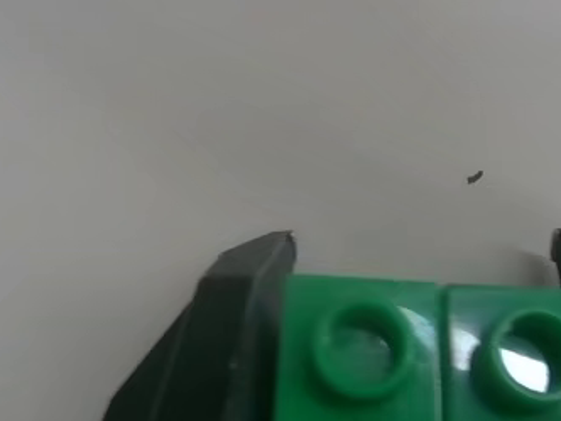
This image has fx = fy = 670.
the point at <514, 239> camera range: 10 centimetres
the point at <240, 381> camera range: 7 centimetres
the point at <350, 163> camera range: 11 centimetres
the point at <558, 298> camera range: 7 centimetres
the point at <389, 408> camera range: 7 centimetres
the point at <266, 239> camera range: 10 centimetres
